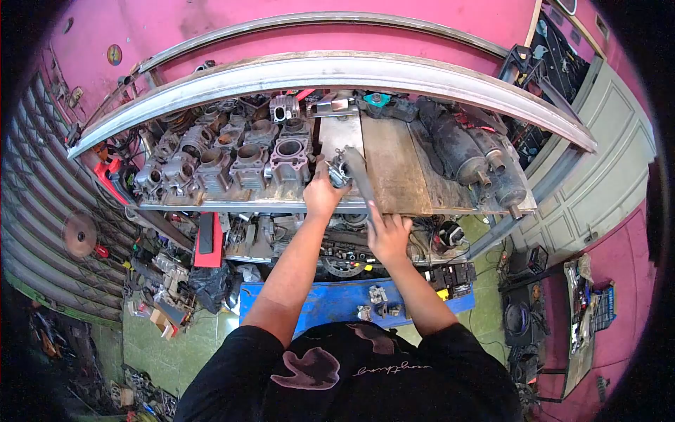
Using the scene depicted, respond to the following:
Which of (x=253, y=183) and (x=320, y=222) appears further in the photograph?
(x=253, y=183)

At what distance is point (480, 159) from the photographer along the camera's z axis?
0.468m

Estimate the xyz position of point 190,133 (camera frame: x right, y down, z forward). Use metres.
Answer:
(-0.484, -0.268, 0.592)

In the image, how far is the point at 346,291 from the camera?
39.03 inches

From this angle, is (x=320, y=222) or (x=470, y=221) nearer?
(x=320, y=222)

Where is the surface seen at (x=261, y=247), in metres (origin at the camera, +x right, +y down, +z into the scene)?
(-0.373, 0.188, 1.104)

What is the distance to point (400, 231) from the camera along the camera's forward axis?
48.9cm

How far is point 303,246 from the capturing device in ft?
1.474

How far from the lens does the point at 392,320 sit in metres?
0.895

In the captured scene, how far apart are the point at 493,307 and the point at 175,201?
2.045m

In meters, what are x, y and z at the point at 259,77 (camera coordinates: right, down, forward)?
(-0.097, -0.182, 0.242)

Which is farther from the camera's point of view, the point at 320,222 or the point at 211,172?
the point at 211,172

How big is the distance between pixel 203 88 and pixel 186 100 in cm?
3.9

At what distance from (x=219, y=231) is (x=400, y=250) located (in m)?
0.959

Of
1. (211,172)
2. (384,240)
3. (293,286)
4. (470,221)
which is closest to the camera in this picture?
(293,286)

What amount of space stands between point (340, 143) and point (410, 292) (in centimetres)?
49.2

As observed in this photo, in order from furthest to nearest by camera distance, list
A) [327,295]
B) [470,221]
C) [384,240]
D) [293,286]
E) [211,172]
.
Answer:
[470,221], [327,295], [211,172], [384,240], [293,286]

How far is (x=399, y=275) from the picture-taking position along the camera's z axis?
471 mm

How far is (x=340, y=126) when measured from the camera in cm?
72.7

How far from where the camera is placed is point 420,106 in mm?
669

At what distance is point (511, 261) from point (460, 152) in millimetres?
1585

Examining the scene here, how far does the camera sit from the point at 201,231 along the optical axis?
1.062 m

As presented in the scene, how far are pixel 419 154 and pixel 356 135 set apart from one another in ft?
0.726
